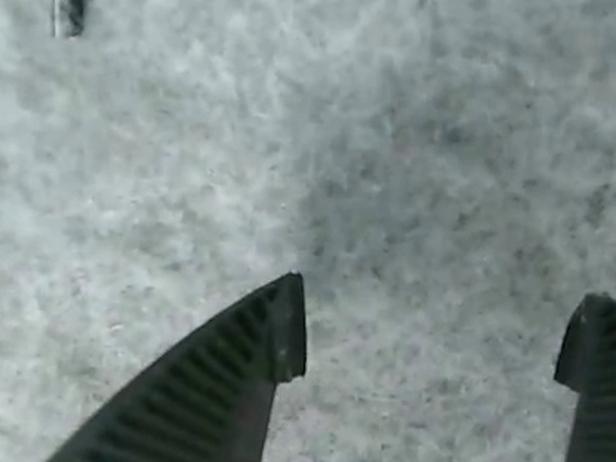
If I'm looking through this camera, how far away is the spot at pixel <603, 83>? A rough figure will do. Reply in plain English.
The estimated depth of the spot at pixel <603, 83> from the camera is 11 centimeters.

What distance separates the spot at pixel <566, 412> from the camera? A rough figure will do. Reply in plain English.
The spot at pixel <566, 412> has a depth from the camera of 14 centimeters.

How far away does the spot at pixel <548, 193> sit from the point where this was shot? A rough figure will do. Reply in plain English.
The range from the camera to the spot at pixel <548, 193> is 12 centimeters.

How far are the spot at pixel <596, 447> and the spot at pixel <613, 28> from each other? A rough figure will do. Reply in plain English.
The spot at pixel <613, 28> lies at a distance from the spot at pixel <596, 447> of about 7 centimeters.

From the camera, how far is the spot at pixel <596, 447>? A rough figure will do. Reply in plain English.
The distance between the lens and the spot at pixel <596, 447> is 9 centimeters.

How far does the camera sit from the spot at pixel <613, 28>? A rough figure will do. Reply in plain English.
The camera is separated from the spot at pixel <613, 28> by 11 centimeters.

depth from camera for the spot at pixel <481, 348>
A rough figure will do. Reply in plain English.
The photo places the spot at pixel <481, 348> at a depth of 13 centimeters.

